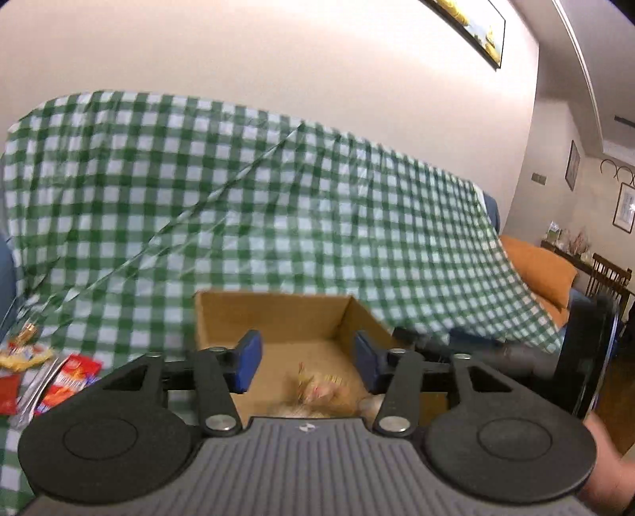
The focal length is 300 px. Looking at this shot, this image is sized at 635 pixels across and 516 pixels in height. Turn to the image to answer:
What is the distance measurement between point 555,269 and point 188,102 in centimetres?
154.8

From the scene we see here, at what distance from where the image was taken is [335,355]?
1.716 ft

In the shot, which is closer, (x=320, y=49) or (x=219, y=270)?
(x=219, y=270)

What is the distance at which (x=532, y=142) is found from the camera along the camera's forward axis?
2199 millimetres

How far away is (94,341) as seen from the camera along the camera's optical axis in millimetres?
391

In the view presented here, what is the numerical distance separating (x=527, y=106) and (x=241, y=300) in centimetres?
229.9

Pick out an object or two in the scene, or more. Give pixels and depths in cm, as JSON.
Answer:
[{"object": "green checked cloth", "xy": [278, 206], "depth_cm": 70.6}]

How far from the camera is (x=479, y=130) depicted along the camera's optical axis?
1.260 m

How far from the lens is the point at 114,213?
52.1 cm

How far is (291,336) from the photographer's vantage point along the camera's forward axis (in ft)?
1.711

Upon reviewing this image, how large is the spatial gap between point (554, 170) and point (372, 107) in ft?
8.827

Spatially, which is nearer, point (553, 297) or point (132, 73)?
point (132, 73)

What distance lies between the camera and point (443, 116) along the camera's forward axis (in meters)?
1.101

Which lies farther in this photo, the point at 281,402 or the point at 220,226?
the point at 220,226

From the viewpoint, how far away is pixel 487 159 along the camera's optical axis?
1385 millimetres

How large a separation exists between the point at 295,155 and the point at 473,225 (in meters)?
0.841

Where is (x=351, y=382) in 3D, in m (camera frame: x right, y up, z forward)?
(0.071, -0.193, 0.459)

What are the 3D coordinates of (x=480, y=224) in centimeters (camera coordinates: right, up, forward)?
(76.0, 18.3, 113.8)
